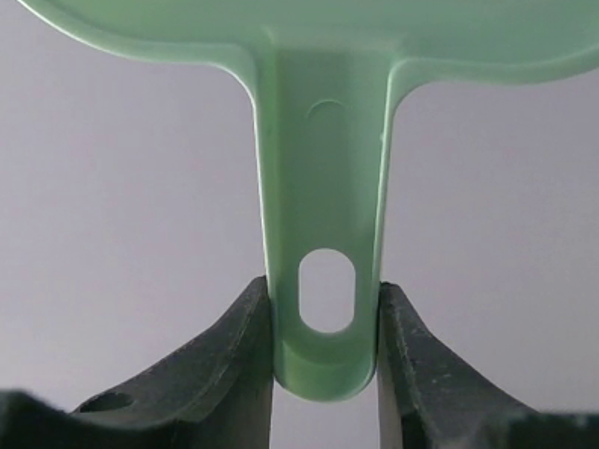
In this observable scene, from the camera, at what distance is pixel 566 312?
1.439ft

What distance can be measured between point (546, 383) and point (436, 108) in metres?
0.333

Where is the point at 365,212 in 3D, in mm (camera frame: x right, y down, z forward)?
(14, -2, 123)

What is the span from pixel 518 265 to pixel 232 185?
0.201 meters

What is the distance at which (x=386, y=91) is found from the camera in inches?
4.39

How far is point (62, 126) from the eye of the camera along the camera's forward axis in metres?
0.330

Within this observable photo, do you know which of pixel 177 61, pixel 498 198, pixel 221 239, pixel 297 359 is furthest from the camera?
pixel 221 239

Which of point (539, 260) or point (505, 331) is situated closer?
point (539, 260)

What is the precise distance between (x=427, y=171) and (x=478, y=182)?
3.3cm

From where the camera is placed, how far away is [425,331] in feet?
0.347

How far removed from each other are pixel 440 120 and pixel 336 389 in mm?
206

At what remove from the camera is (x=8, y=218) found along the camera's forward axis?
37.7cm

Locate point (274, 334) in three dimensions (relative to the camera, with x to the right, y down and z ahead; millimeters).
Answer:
(-5, 23, 127)

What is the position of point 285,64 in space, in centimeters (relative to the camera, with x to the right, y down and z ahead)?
(-0.3, -3.0, 11.2)

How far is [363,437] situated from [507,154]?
1.159 feet

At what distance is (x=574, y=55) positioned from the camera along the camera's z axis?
0.337 feet

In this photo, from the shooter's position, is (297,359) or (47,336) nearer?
(297,359)

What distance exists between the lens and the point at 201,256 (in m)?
0.396

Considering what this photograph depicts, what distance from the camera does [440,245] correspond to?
379 mm

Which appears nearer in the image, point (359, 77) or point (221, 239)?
point (359, 77)

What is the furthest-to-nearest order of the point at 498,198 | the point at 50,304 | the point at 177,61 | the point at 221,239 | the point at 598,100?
the point at 50,304 → the point at 221,239 → the point at 498,198 → the point at 598,100 → the point at 177,61

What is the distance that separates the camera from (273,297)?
0.423 ft
